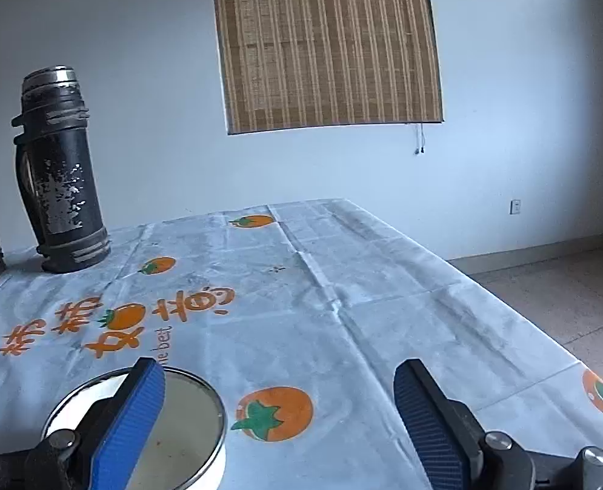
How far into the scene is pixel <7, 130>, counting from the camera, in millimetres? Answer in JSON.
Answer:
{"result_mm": 1471}
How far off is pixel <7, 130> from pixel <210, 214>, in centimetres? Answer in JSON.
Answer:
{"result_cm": 164.6}
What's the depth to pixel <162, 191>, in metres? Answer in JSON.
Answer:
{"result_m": 1.766}
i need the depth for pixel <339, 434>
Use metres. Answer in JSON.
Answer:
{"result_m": 0.213}
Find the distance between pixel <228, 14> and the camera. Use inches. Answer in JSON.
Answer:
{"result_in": 62.4}
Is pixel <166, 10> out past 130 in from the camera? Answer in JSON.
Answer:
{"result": false}
